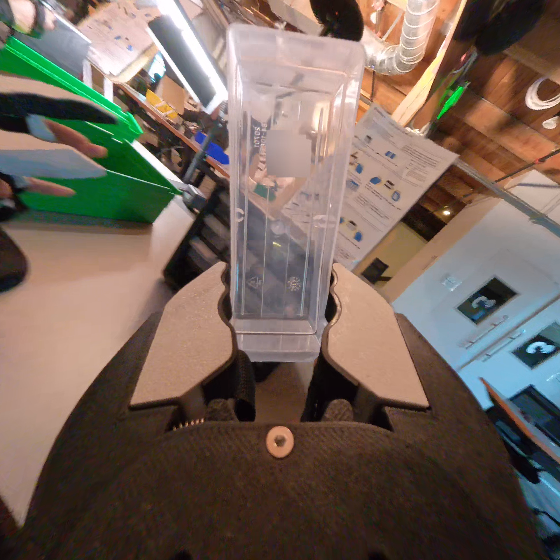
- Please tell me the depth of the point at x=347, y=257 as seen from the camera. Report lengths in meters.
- Its depth is about 0.668 m.
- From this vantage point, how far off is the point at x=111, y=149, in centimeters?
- I'd say 55.6 cm.
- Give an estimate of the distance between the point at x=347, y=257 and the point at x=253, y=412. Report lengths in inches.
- It's about 19.3 in.
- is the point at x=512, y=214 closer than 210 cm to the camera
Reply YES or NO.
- NO.
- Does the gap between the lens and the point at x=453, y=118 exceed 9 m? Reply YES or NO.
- NO.
